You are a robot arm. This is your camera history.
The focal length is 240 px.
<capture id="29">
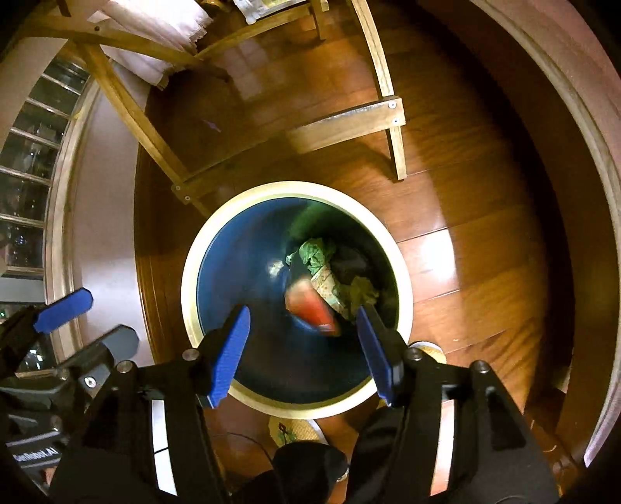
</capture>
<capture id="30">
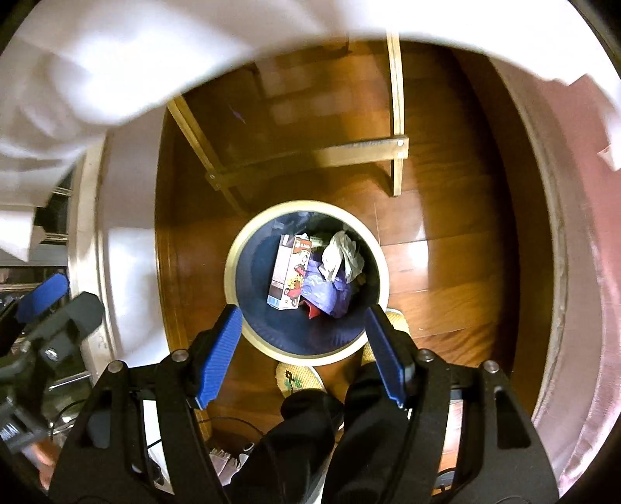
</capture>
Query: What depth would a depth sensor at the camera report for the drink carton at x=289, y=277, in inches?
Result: 17.5 inches
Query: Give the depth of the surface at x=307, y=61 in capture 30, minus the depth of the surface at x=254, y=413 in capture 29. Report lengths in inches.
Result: 5.4 inches
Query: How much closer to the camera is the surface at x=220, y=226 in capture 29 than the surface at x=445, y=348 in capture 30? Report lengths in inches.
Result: 10.1 inches
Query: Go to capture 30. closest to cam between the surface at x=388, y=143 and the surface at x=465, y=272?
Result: the surface at x=388, y=143
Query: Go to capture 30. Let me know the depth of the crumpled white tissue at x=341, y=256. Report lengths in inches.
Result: 16.8 inches
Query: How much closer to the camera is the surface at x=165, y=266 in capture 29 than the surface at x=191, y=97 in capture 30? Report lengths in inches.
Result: 5.2 inches
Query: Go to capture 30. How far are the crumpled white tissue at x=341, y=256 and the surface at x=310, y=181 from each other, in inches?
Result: 10.2 inches
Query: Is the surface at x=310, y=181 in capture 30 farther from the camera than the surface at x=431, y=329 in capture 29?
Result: yes
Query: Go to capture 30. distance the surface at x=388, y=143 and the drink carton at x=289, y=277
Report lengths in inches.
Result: 12.4 inches
